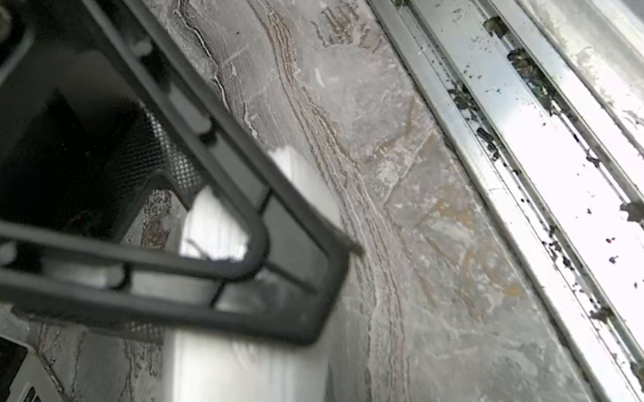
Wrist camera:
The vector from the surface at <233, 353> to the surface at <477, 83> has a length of 21.7 centimeters.
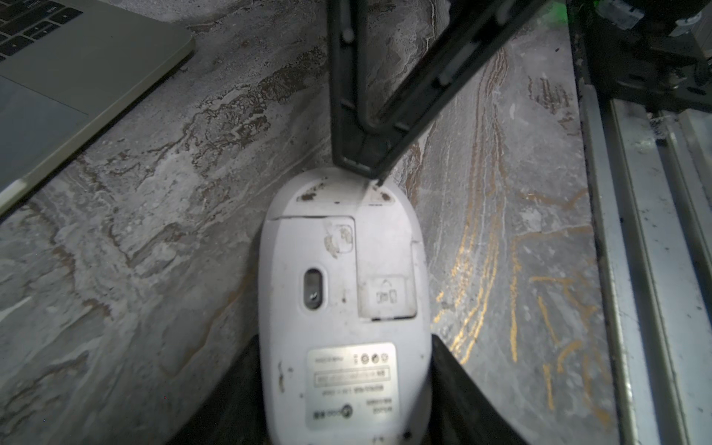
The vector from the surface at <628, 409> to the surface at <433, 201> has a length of 10.4 centimeters.
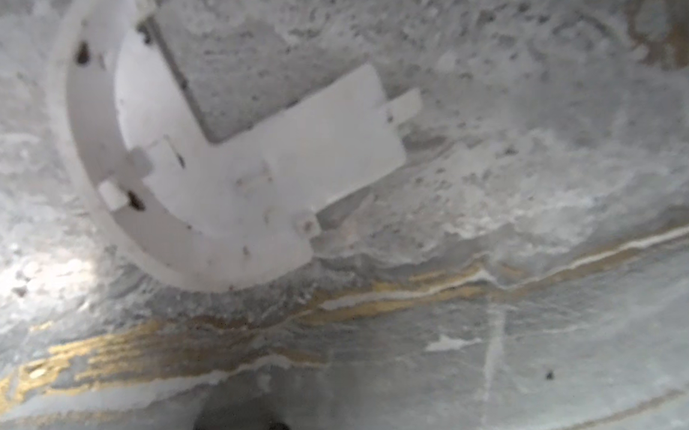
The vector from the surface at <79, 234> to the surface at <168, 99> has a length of 2.7 centimeters.
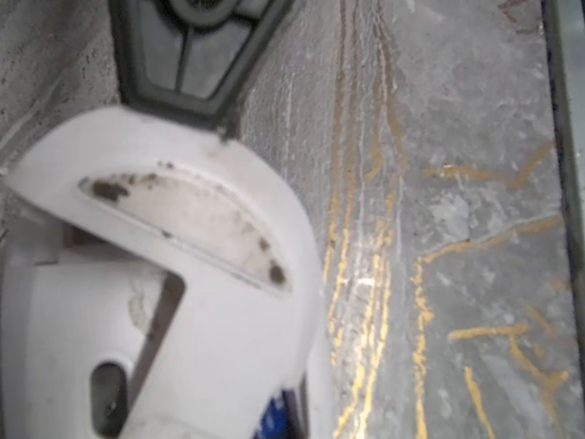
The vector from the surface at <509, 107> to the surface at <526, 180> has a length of 2.3 centimeters.
